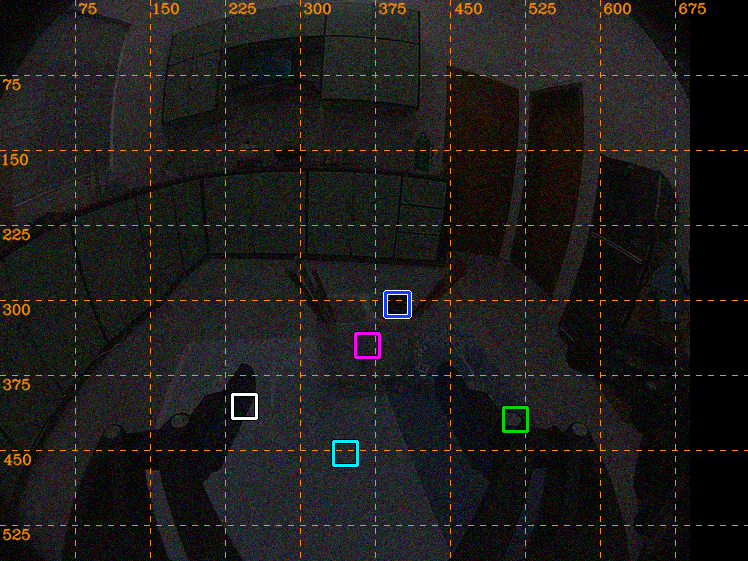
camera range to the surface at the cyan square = 28.8 cm
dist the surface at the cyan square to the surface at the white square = 24.8 cm
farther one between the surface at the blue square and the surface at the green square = the surface at the blue square
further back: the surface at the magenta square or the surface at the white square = the surface at the magenta square
